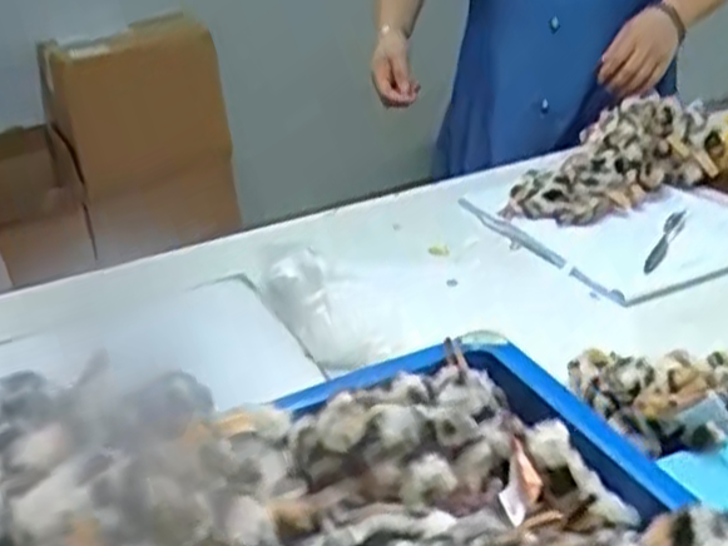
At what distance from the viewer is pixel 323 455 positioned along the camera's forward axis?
482 mm

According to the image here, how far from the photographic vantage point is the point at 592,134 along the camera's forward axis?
112.6 cm

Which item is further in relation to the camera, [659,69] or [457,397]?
[659,69]

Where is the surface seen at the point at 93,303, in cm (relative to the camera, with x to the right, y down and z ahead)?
(-31.9, 3.6, 108.5)

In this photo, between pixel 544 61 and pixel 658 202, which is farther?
pixel 544 61

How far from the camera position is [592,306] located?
875 millimetres

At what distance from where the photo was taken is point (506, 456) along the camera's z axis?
0.465 meters

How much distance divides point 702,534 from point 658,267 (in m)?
0.551

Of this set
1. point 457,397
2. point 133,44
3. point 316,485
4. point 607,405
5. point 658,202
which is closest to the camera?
point 316,485

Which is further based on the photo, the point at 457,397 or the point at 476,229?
the point at 476,229

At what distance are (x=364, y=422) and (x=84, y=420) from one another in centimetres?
13.4

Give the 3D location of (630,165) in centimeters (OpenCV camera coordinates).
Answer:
(30.1, -12.1, 106.5)

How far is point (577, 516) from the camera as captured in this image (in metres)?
0.471

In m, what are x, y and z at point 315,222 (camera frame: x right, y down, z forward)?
(-0.058, -0.060, 1.099)

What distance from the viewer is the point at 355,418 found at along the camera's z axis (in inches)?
17.83

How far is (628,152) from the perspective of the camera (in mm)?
1079

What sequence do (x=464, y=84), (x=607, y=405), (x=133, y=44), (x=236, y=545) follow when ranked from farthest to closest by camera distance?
(x=133, y=44), (x=464, y=84), (x=607, y=405), (x=236, y=545)

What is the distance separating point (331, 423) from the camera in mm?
443

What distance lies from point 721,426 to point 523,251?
14.90 inches

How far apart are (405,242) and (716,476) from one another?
0.457m

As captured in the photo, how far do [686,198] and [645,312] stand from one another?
9.01 inches

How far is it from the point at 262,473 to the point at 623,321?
1.724 feet

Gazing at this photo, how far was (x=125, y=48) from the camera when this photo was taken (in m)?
2.015
